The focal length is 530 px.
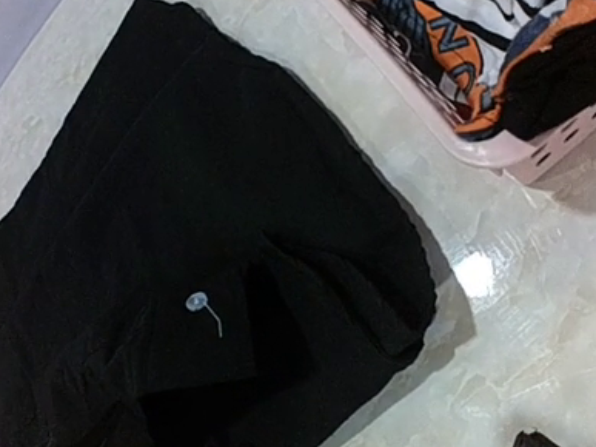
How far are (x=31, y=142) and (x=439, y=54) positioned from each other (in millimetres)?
421

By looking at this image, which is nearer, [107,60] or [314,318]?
[314,318]

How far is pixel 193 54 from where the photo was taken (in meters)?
0.339

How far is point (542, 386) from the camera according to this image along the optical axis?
0.644 feet

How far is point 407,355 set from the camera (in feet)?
0.672

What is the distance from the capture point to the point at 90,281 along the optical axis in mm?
374

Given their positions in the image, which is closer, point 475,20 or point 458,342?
point 475,20

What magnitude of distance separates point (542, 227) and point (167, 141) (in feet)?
0.785

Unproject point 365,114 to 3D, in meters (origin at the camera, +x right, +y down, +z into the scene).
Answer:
(0.035, -0.055, 0.264)

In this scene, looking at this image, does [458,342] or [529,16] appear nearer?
[529,16]

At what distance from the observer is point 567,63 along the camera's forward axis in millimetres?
119

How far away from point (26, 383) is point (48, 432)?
0.191ft

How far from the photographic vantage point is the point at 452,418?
216 millimetres

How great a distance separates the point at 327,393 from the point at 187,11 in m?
0.271

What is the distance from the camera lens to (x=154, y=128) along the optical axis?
1.143ft

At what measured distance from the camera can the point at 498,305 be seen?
213 millimetres

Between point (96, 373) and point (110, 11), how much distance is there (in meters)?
0.326

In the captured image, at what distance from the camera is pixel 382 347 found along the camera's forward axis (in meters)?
0.210

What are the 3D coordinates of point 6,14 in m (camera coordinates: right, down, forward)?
(-0.330, -0.236, 0.501)

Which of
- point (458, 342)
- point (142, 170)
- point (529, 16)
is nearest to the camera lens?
point (529, 16)

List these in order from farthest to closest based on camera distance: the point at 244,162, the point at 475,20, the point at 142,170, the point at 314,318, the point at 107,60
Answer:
the point at 107,60
the point at 142,170
the point at 244,162
the point at 314,318
the point at 475,20

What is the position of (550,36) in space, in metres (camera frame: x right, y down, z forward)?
(0.063, -0.046, 0.114)

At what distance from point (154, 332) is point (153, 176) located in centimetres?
13.3
